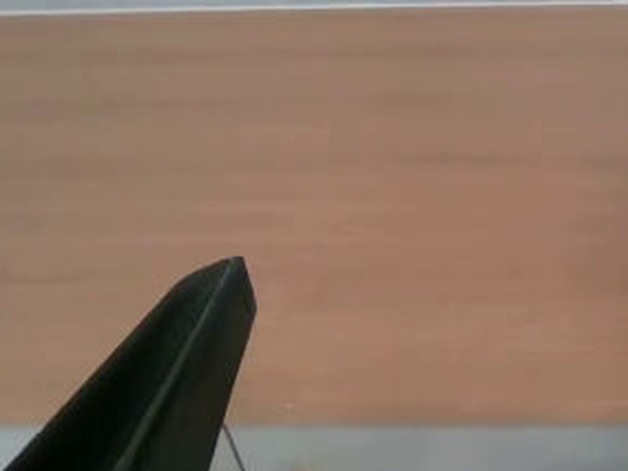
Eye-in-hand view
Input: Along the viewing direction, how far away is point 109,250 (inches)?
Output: 22.0 inches
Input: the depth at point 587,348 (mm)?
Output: 404 millimetres
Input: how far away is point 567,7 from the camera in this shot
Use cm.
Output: 80.0 centimetres
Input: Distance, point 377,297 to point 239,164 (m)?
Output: 0.208 metres
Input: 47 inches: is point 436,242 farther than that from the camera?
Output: no
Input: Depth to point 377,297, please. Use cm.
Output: 47.0 centimetres
